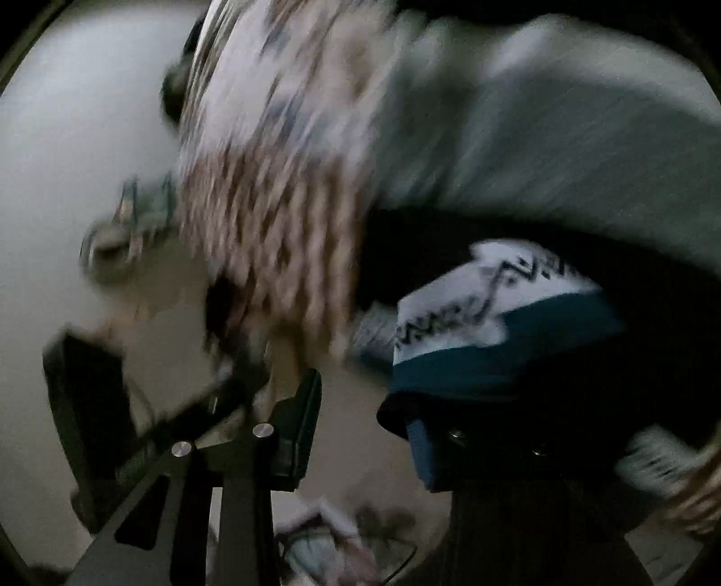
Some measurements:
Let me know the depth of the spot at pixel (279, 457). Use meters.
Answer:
0.069
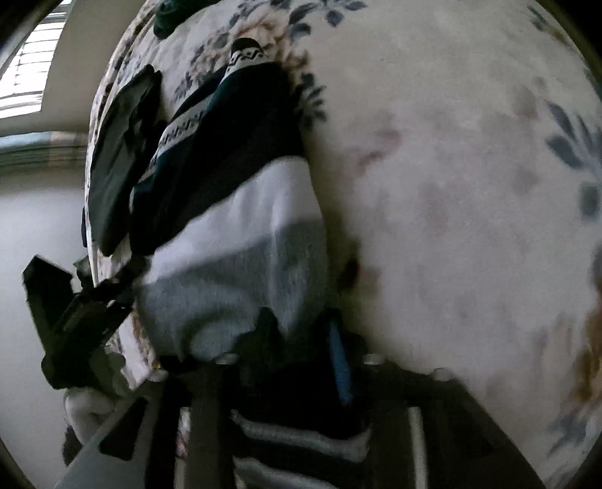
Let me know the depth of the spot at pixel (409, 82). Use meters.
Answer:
0.096
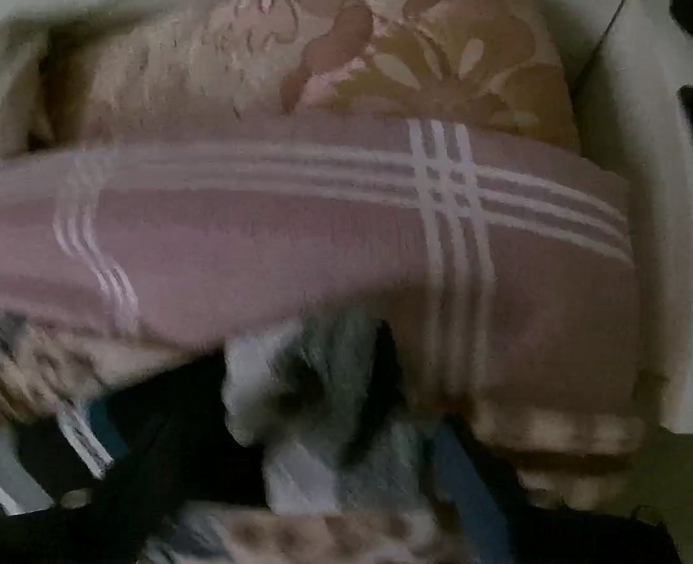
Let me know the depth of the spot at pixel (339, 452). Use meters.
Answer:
0.098
